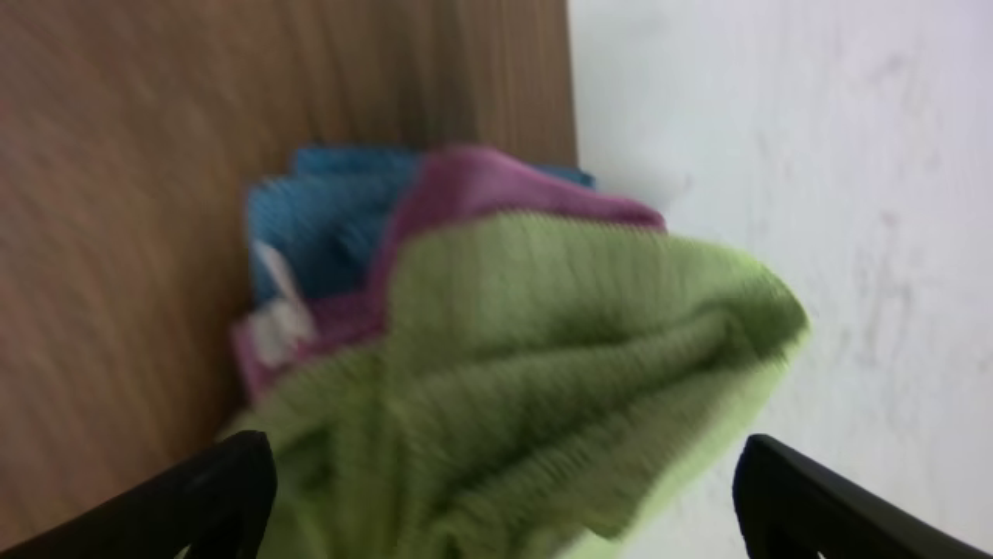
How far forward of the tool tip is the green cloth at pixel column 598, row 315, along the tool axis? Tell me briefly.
About 5.9 cm along the axis.
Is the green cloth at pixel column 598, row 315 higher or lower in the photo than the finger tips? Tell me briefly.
The green cloth at pixel column 598, row 315 is higher in the photo.
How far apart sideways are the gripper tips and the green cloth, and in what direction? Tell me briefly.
Approximately 3.0 cm to the right.
